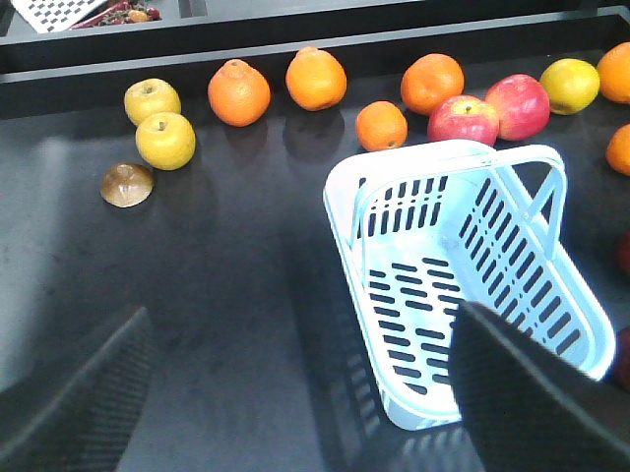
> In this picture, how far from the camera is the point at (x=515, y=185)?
0.494 metres
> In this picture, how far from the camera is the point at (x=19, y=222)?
0.659 metres
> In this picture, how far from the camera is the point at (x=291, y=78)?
0.742 metres
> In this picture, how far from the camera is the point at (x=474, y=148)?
0.525 metres
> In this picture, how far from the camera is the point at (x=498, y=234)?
0.565 metres
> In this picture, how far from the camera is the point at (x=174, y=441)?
0.489 metres
